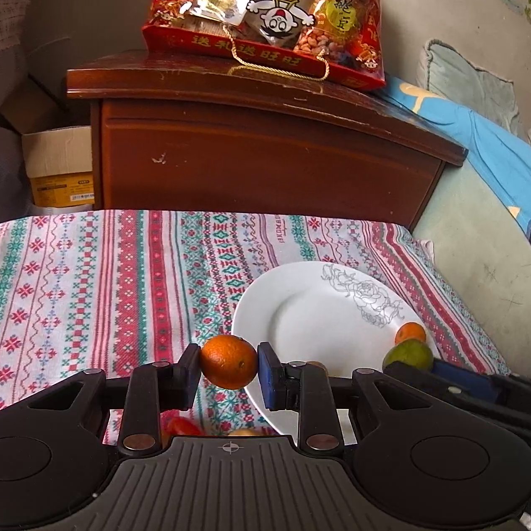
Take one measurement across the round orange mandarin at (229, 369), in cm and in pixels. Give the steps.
Actual size: about 2.5 cm
Edges: (229, 335), (229, 389)
Apparent size = 389 - 335 = 54 px
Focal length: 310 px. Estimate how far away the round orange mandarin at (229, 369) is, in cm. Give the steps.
Depth = focal length * actual size / apparent size = 310 * 2.5 / 54 = 14.4 cm
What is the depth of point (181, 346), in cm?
23.5
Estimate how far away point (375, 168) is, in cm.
34.8
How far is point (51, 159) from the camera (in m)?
0.387
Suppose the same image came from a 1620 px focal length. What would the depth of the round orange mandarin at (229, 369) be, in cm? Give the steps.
Depth = focal length * actual size / apparent size = 1620 * 2.5 / 54 = 75.0 cm
